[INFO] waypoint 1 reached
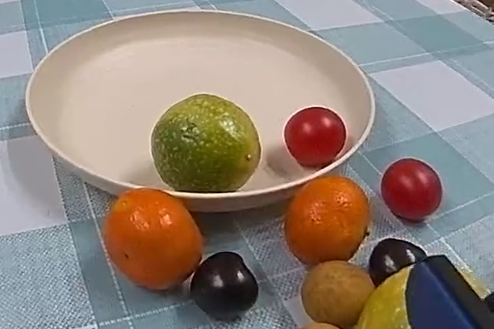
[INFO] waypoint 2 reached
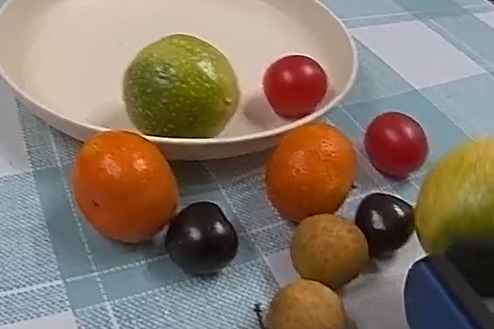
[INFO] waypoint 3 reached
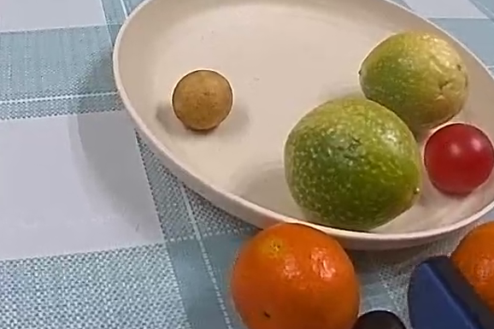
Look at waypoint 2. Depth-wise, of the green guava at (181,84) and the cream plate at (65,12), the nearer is the green guava.
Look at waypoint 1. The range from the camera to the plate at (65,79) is 32.4 centimeters.
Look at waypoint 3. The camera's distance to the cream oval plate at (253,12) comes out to 31.0 centimeters.
